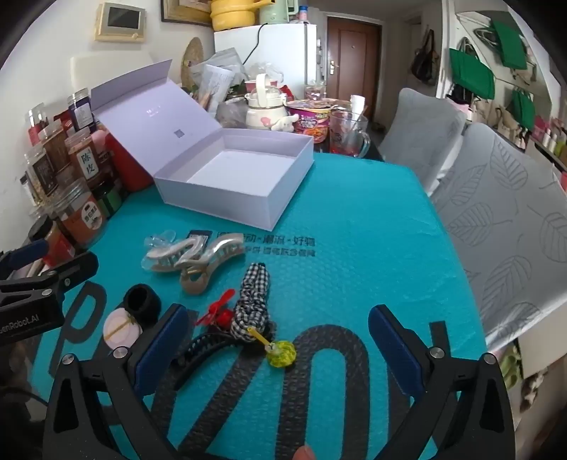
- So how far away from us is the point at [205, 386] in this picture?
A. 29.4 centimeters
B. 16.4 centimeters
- B
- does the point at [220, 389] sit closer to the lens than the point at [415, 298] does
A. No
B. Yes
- B
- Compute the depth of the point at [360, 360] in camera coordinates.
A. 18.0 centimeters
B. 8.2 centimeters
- A
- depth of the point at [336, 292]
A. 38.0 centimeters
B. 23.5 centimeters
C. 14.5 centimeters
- B
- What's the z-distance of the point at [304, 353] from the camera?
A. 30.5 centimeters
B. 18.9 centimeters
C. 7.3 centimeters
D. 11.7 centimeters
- B
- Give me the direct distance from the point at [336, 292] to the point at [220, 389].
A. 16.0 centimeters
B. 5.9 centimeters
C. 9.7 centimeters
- A
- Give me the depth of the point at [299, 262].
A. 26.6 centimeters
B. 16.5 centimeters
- A
